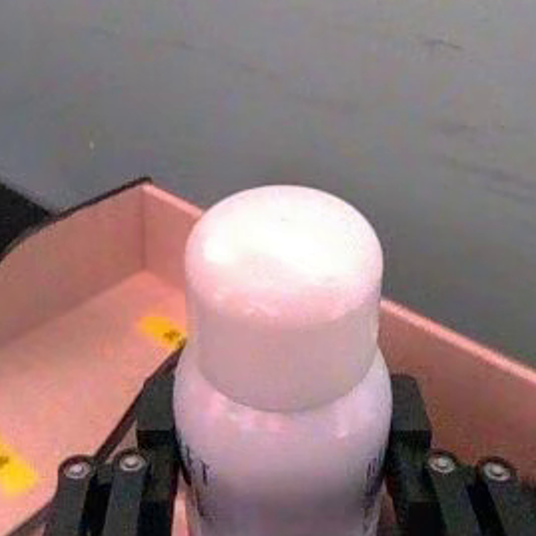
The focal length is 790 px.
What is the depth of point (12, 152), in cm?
69.9
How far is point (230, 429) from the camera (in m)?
0.13
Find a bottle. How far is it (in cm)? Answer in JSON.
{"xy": [281, 381], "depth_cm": 12.4}
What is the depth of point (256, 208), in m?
0.13
